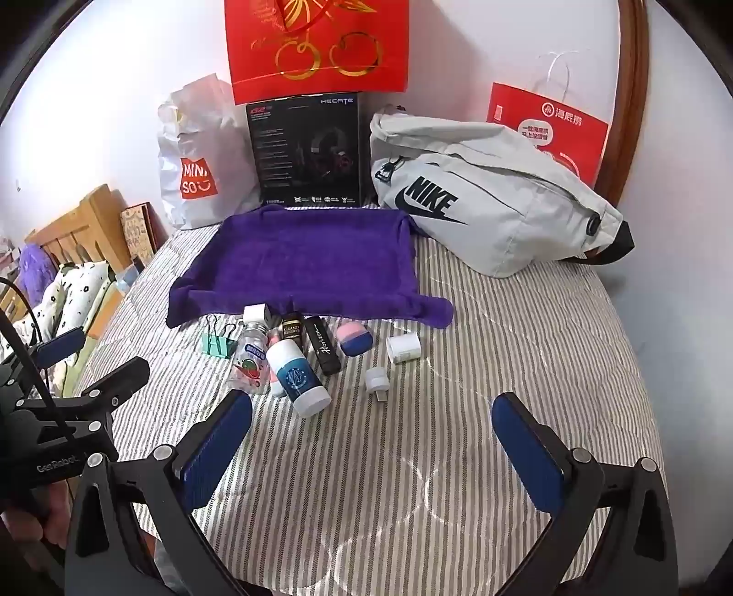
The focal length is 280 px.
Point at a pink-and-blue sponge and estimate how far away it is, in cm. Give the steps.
Location: (355, 338)
Edges: (346, 322), (362, 353)
Span in pixels = √((362 − 346)² + (353 − 322)²) = 35 px
Real span ≈ 4.0 cm
Distance from the camera = focal length × real span ÷ span in pixels = 280 × 4.0 ÷ 35 = 32.0 cm
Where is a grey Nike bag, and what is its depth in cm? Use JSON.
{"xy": [477, 187], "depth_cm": 34.3}
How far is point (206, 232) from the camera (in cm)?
50.6
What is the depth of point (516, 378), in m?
0.289
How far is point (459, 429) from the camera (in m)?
0.254
